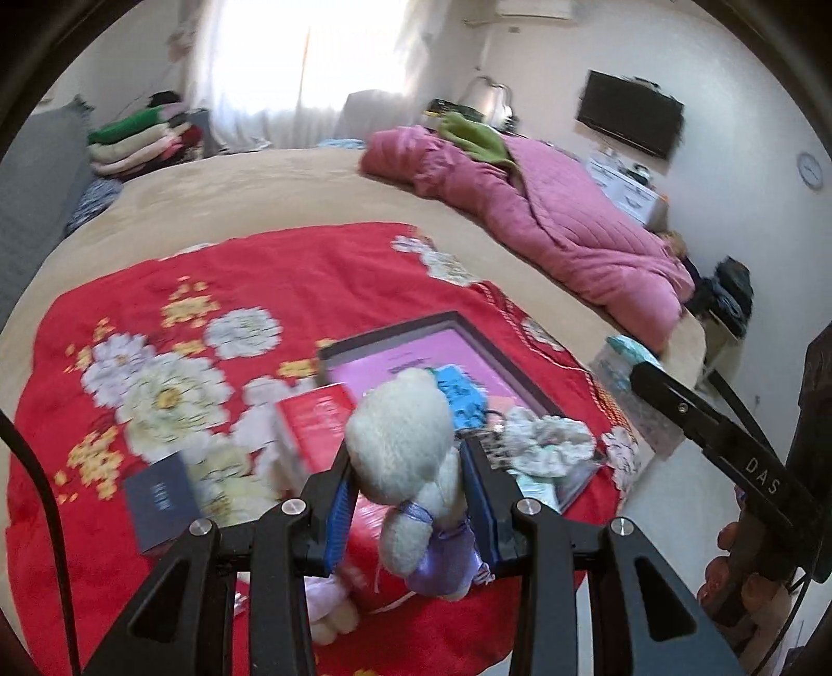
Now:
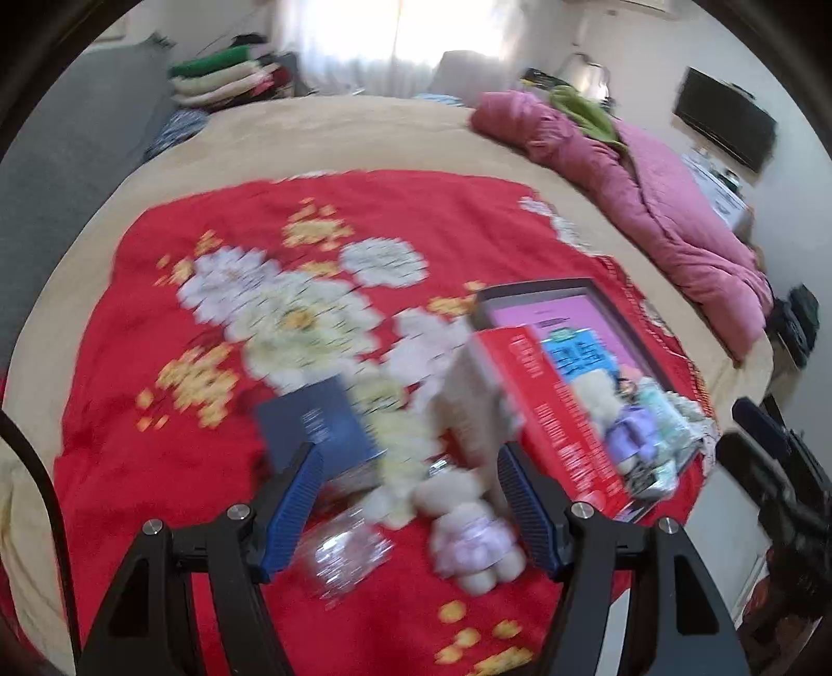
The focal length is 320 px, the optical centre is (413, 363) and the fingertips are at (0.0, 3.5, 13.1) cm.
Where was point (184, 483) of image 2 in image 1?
[90, 547]
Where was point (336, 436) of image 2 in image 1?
[174, 505]
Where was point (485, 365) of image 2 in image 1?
[285, 432]
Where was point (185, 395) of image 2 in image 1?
[88, 472]
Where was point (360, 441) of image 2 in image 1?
[191, 508]
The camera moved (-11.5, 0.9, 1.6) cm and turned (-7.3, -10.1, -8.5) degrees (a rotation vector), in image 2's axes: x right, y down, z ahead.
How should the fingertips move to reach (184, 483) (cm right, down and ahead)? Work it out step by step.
Match in image 1: (90, 547)
Lens distortion: too large to triangulate
Estimated depth ≈ 21.0 cm
Right of the camera ≈ -19.8 cm
Down from the camera ≈ 10.4 cm
Offset = (right, down, depth) - fingertips = (-19.8, 10.4, 21.0) - (0.0, 3.5, 13.1) = (-19.8, 6.9, 7.9) cm
Between the fingers? no
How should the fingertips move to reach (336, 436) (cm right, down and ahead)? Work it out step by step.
Match in image 1: (174, 505)
Lens distortion: too large to triangulate
Estimated depth ≈ 21.2 cm
Right of the camera ≈ -5.3 cm
Down from the camera ≈ 5.0 cm
Offset = (right, down, depth) - fingertips = (-5.3, 5.0, 21.2) - (0.0, 3.5, 13.1) = (-5.3, 1.5, 8.1) cm
Between the fingers? no
